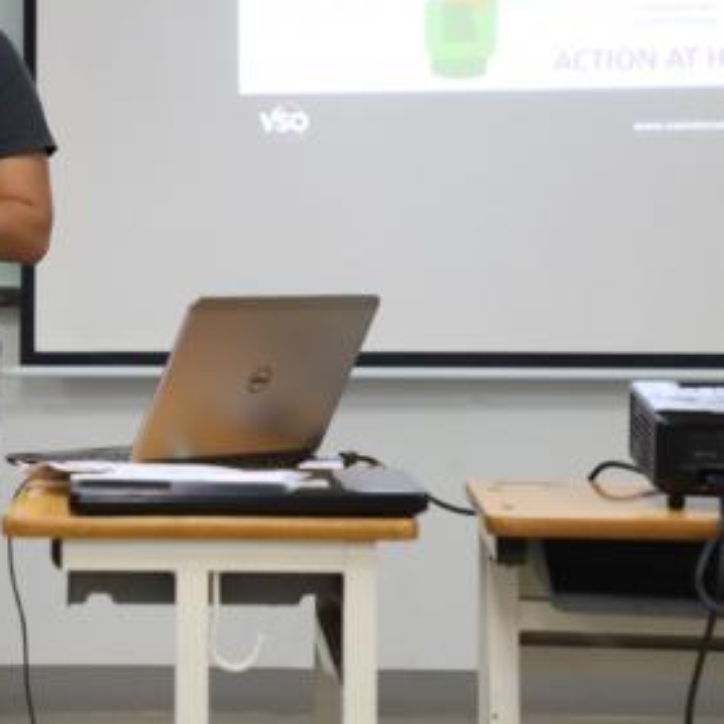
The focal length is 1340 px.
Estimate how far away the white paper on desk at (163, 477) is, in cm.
141.1
